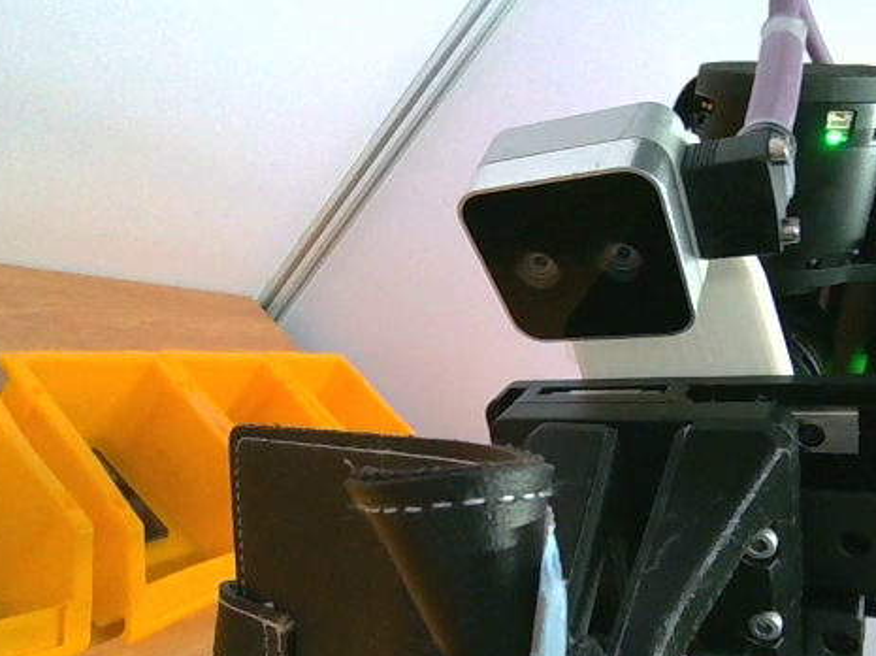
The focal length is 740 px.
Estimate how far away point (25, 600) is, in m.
0.382
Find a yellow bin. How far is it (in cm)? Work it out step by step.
Location: (119, 423)
Edge pixels: (88, 353), (193, 610)
Size in pixels = sqrt((193 - 88)**2 + (610 - 353)**2) = 278 px
True size ~ 18.2 cm
Distance from the camera = focal length * true size / size in pixels = 740 * 18.2 / 278 = 48.4 cm
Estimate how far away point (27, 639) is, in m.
0.350
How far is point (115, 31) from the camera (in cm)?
55.6
